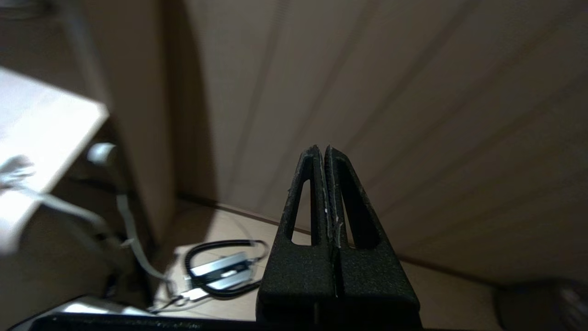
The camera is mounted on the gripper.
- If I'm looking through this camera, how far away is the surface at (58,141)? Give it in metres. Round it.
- Approx. 0.38 m
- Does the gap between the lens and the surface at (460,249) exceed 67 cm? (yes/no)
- Yes
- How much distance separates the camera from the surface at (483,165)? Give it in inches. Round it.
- Approx. 29 in
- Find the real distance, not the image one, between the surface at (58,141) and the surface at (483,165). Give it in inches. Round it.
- Approx. 34 in
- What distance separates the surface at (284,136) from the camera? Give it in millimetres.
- Approx. 825 mm
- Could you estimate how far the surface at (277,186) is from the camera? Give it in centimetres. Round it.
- Approx. 107 cm
